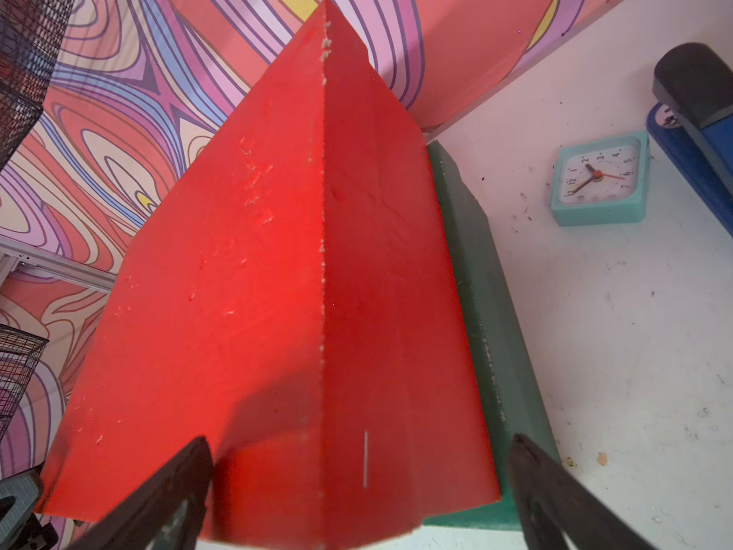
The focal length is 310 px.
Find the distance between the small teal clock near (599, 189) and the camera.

25.3 cm.

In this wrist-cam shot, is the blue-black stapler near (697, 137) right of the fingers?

Yes.

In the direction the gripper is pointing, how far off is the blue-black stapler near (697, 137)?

16.6 cm.

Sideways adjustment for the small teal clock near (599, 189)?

Right 19.2 cm.

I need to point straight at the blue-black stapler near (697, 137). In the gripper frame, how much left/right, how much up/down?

Right 22.6 cm; up 7.3 cm.

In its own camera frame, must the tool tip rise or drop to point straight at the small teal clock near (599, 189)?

Up.

